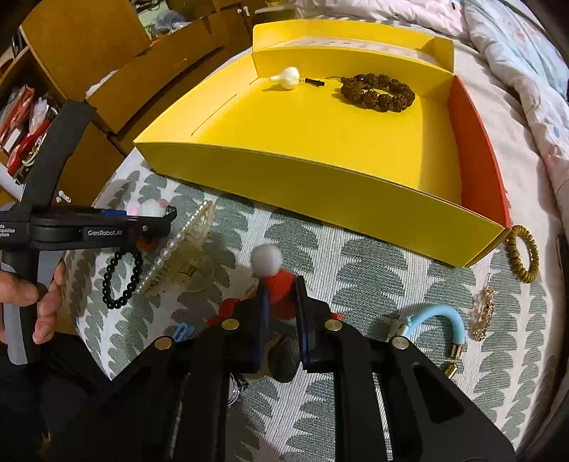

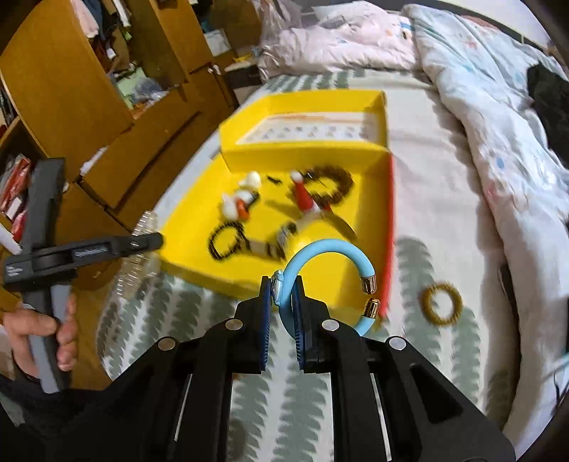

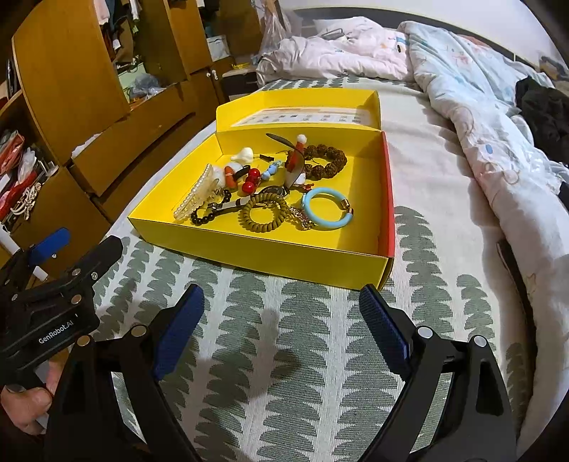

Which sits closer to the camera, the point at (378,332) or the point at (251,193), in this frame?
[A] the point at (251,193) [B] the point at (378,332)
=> [B]
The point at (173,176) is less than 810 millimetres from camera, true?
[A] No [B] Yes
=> [B]
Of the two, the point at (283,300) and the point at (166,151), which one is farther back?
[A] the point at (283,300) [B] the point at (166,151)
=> [B]
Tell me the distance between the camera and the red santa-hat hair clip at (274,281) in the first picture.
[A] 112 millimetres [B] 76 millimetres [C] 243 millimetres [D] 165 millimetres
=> [A]
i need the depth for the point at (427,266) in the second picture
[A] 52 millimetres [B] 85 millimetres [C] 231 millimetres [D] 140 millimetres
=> [C]
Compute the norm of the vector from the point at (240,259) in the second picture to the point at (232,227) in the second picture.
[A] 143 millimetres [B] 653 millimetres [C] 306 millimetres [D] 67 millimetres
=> [D]
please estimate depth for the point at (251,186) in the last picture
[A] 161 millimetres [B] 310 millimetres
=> [B]
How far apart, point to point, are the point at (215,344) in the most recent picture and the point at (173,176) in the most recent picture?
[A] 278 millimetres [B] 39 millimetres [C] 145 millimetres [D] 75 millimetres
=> [A]
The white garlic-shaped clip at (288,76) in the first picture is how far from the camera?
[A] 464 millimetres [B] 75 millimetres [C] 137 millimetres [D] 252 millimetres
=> [D]
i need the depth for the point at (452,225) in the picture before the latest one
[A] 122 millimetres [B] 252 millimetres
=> [B]
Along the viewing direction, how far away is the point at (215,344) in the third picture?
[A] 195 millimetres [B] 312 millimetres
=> [A]
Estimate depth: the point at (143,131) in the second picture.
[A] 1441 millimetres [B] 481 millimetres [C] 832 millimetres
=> [C]
